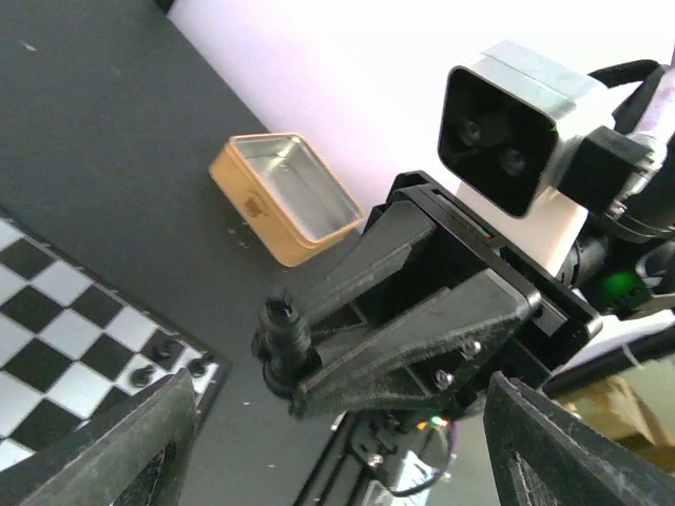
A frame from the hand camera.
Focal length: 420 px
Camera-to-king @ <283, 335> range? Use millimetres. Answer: 112
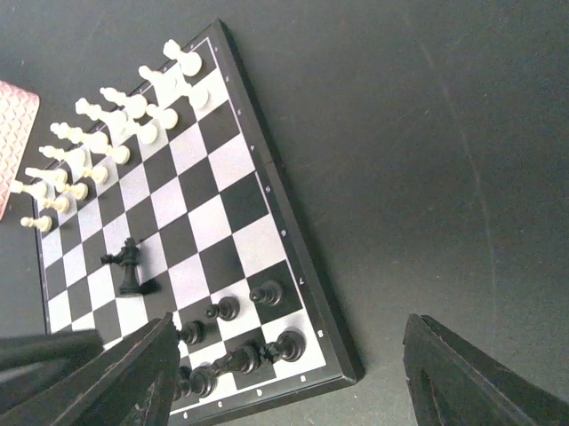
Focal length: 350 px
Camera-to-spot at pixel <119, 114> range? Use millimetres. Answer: 307
